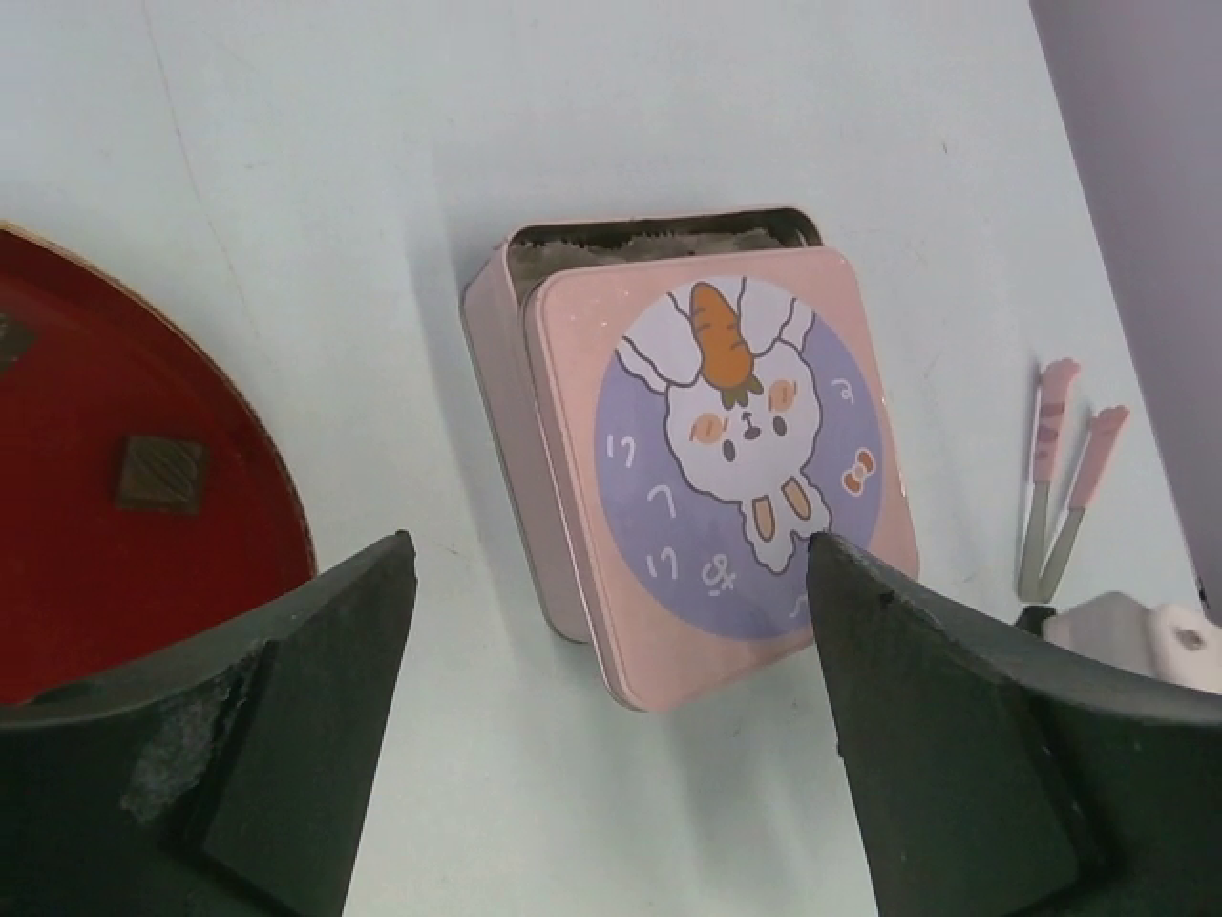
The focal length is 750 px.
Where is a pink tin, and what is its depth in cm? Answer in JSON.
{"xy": [501, 383], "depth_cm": 32.1}
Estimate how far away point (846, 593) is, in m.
0.125
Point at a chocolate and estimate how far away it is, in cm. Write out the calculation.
Position in the image: (157, 472)
Endpoints: (156, 509), (167, 437)
Size in the image = √((167 − 156)² + (509 − 437)²) = 73 px
Real size ≈ 2.6 cm
Distance from the camera = focal length × real size / size in the image = 750 × 2.6 / 73 = 26.7 cm
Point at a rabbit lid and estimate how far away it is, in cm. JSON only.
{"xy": [726, 442], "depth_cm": 32.1}
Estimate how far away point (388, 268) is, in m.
0.327
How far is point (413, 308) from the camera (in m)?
0.330
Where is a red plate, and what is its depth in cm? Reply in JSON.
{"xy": [96, 574], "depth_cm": 25.6}
